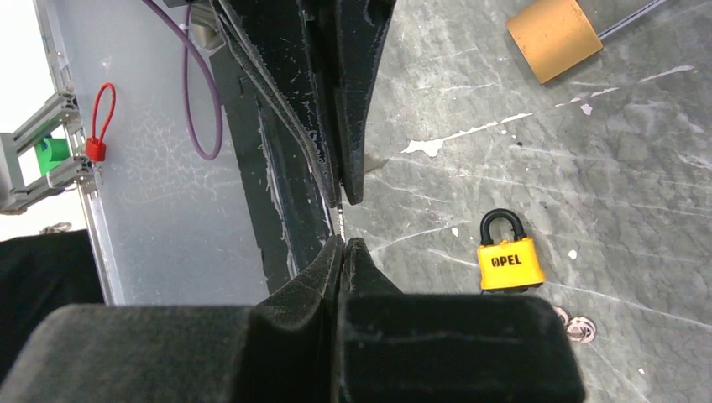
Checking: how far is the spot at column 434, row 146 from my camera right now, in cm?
Close to 33.5 centimeters.
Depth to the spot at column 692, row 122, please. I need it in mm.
About 242 millimeters.
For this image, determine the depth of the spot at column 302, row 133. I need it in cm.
I'd say 11.6 centimeters.
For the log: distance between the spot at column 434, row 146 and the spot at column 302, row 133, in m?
Close to 0.236 meters.
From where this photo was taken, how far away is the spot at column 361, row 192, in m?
Looks like 0.144 meters.
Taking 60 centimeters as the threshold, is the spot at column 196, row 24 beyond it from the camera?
No.
